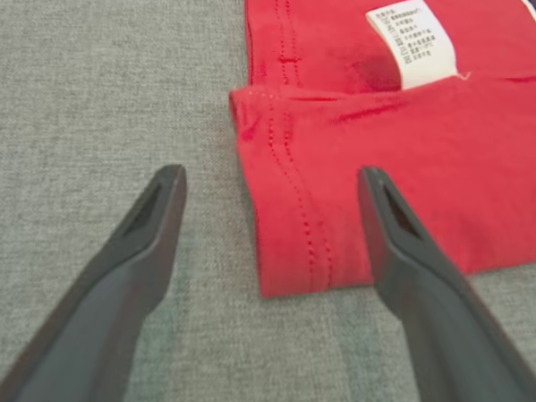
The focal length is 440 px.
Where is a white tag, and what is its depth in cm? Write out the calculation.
Pixel: (404, 21)
Opposite edges: (396, 4), (434, 81)
Size in pixels = sqrt((434 - 396)**2 + (81 - 4)**2) = 86 px
True size ~ 3.1 cm
Distance = focal length * true size / size in pixels = 440 * 3.1 / 86 = 15.9 cm
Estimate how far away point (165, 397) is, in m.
0.104
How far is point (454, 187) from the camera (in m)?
0.144
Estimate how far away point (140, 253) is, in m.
0.079
